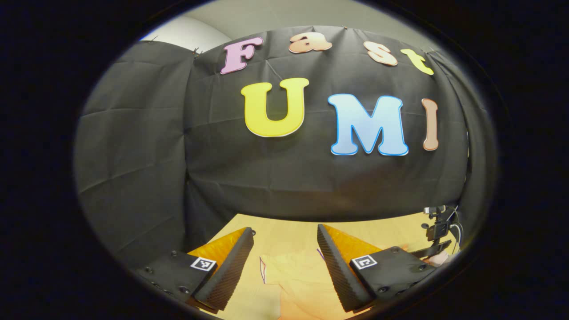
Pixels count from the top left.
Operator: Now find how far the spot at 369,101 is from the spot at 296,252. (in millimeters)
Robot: Approximately 882 millimeters.
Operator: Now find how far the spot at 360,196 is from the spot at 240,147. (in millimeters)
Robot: Approximately 695 millimeters.
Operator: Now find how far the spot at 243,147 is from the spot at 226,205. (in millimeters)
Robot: Approximately 426 millimeters.
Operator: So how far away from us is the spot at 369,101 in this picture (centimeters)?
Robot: It's about 59 centimeters away.
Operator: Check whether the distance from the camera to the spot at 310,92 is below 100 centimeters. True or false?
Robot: True.
